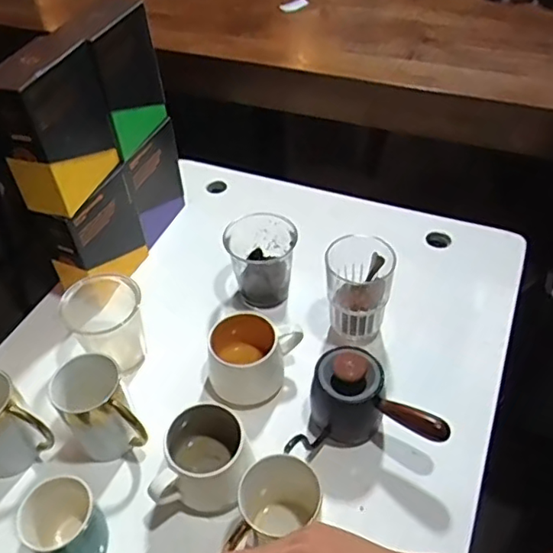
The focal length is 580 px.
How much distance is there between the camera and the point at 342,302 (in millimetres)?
653

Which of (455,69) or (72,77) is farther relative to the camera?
(455,69)

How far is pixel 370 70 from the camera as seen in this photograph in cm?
85.1

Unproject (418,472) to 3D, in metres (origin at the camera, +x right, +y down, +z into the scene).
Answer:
(0.147, 0.202, 0.607)

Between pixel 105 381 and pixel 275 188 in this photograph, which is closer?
pixel 105 381

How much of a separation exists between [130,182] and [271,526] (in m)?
0.457

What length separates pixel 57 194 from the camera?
0.632 metres

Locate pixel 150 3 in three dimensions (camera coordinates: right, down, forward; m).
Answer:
(-0.252, -0.547, 1.129)

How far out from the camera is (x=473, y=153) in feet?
2.986

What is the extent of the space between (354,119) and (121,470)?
2.082ft

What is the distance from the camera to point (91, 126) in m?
0.668

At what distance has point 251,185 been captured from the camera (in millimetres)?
982

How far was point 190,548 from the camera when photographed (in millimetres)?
574

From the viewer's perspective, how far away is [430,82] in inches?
32.91

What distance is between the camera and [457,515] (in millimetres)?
572

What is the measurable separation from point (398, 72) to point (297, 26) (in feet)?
0.886

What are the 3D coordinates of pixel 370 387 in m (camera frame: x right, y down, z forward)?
(0.093, 0.110, 0.579)

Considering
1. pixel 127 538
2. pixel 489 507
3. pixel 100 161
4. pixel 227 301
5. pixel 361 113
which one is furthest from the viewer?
pixel 489 507

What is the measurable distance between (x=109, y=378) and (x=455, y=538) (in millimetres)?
375

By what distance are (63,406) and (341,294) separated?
31.3cm

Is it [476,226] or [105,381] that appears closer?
[105,381]

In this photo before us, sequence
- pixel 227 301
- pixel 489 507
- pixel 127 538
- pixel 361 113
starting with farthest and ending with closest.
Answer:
pixel 489 507
pixel 361 113
pixel 227 301
pixel 127 538

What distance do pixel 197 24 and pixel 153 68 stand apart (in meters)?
0.413
